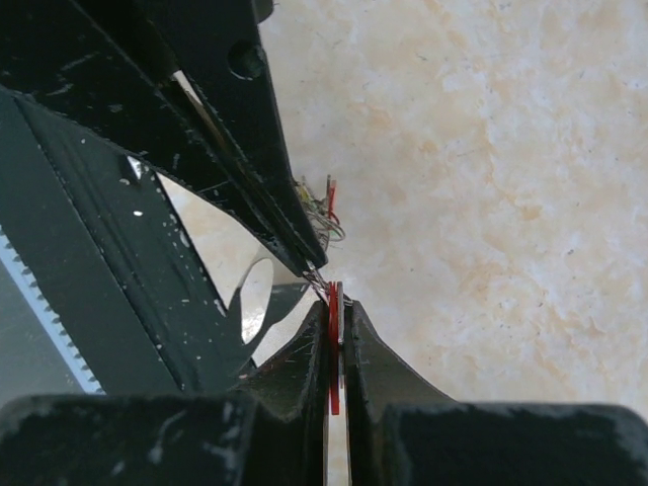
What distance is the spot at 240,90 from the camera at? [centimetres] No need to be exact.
I'd estimate 10 centimetres.
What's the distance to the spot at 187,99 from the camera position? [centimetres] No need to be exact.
Maybe 10 centimetres.
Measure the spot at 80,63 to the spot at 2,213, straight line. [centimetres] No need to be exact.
My estimate is 32 centimetres.
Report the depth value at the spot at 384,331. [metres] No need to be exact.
0.39 metres.
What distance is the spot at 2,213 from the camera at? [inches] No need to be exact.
Its depth is about 13 inches.
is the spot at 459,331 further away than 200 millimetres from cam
yes
